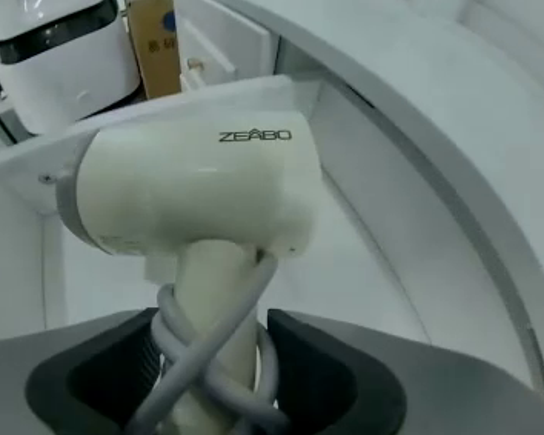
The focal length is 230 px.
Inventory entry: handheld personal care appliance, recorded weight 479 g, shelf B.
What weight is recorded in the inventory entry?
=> The recorded weight is 479 g.
What distance separates the cream hair dryer at pixel (180, 185) from the camera?
=> Seen from the camera, the cream hair dryer at pixel (180, 185) lies at a depth of 0.080 meters.
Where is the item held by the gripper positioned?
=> Over an open white drawer
Need depth of point (229, 259) from the camera.
=> The z-distance from the camera to point (229, 259) is 0.091 meters.
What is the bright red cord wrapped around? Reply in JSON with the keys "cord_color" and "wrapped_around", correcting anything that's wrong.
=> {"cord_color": "grey, not bright red", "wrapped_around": "the handle of the hair dryer"}
Find the distance between point (238, 220) and the camera.
=> Relative to the camera, point (238, 220) sits at a depth of 0.088 meters.
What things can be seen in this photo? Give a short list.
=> Hair dryer with cord, gripper, open drawer, cardboard box, white appliance
